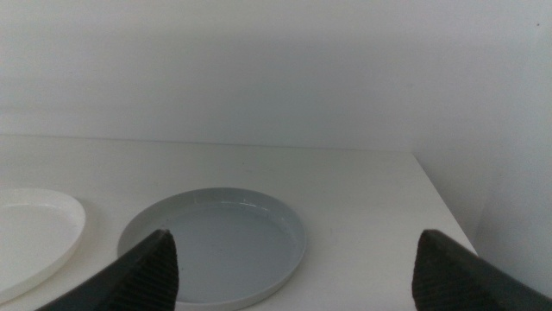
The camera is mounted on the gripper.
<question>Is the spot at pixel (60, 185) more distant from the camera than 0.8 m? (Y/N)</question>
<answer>N.</answer>
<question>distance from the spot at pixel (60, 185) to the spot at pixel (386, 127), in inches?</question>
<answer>19.3</answer>
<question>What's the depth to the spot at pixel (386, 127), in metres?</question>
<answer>0.639</answer>
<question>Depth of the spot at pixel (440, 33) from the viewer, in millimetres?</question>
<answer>574</answer>
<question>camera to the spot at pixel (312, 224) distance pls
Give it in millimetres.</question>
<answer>455</answer>
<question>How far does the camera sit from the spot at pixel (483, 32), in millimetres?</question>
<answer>571</answer>
